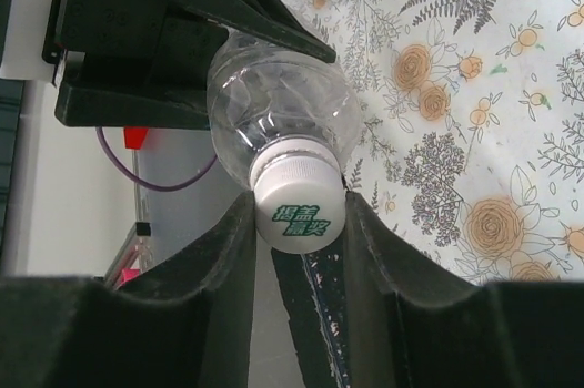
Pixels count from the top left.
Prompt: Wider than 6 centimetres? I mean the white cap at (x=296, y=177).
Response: No

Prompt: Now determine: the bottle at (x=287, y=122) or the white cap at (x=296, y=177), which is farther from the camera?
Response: bottle

